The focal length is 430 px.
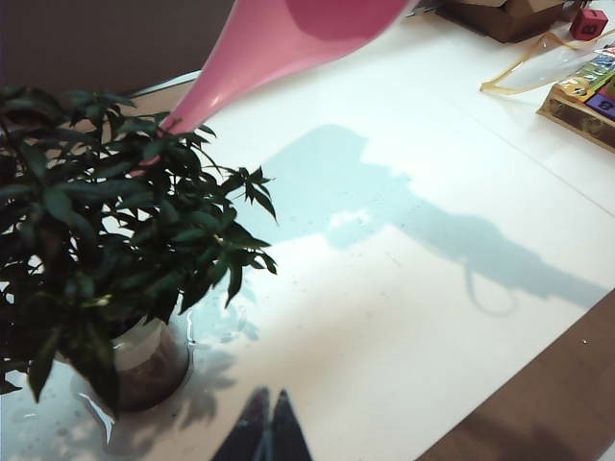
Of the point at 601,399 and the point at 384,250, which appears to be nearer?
the point at 601,399

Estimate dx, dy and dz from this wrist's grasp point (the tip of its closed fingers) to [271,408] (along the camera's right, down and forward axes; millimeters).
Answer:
(-36, 144, 353)

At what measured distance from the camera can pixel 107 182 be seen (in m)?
0.226

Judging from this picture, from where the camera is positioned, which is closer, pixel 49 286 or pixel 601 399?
pixel 49 286

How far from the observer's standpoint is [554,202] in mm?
666

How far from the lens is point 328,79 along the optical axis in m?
0.850

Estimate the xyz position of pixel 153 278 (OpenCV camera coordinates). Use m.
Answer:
(-0.082, 0.023, 0.221)

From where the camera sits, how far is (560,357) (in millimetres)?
503

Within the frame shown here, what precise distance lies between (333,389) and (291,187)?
1.007ft

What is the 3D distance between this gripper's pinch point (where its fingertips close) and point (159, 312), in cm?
15.1

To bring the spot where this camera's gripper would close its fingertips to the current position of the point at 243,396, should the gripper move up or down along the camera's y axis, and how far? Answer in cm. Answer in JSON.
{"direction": "down", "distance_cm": 13.3}

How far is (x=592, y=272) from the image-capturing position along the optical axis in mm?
583

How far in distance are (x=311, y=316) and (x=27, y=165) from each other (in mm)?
363

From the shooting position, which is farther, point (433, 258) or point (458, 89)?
point (458, 89)

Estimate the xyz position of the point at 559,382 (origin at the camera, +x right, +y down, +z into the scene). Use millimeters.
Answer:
(269, 167, 483)

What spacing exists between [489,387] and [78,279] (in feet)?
1.413

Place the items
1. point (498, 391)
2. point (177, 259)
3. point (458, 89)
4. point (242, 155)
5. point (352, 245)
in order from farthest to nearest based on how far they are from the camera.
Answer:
point (458, 89) > point (242, 155) > point (352, 245) > point (498, 391) > point (177, 259)

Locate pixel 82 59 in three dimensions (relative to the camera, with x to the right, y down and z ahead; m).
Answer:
(-0.353, -0.261, 0.662)

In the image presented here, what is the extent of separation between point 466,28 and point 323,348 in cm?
87.5

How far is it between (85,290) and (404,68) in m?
0.833

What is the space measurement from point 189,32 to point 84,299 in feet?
2.165

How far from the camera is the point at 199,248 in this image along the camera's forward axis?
9.02 inches

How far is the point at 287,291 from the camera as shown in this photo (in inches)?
21.18

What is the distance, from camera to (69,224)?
0.639 ft

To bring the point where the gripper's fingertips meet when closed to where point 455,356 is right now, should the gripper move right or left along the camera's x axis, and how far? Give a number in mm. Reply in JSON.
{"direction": "right", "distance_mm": 167}

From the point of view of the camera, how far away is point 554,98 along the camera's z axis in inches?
30.66

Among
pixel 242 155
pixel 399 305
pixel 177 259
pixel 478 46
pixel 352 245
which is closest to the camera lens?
pixel 177 259
